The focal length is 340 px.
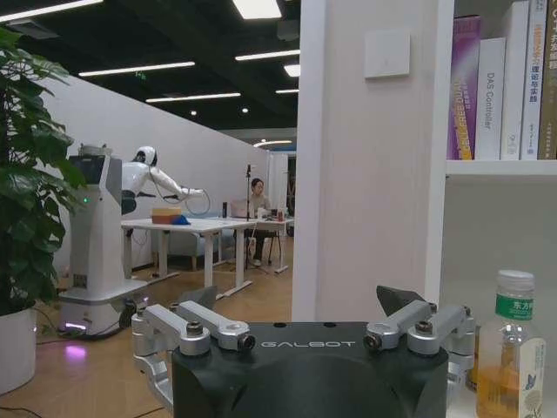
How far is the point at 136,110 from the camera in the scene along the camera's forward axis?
4.39m

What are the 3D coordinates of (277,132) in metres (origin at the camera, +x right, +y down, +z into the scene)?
(-0.038, -1.588, 6.853)

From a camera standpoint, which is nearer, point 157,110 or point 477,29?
point 477,29

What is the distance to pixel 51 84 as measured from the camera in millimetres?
3386

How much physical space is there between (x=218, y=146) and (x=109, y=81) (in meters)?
3.40

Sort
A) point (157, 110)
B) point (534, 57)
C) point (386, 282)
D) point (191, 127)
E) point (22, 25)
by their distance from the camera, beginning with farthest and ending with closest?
point (22, 25) → point (191, 127) → point (157, 110) → point (386, 282) → point (534, 57)

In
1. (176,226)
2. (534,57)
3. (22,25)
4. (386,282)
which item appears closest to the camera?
(534,57)

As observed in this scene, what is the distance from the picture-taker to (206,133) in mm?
5781

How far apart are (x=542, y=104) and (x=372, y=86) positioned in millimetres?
324

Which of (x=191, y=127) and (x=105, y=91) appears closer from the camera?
(x=105, y=91)

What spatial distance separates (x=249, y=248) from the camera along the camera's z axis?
16.620 ft

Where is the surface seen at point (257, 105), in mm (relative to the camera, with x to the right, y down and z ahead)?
(-453, -2203, 7089)

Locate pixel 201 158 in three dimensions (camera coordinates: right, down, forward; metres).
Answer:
(-1.278, -0.880, 5.651)

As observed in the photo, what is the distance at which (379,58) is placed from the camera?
689mm

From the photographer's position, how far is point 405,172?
2.276 feet

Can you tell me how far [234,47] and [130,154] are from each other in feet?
10.47

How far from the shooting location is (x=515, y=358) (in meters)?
0.42

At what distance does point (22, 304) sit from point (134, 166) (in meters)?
1.32

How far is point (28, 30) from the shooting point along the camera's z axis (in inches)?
229.99

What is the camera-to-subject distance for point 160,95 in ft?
24.46

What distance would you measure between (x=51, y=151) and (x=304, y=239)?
5.280ft

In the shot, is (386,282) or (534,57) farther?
(386,282)

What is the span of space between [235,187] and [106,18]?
3.60m
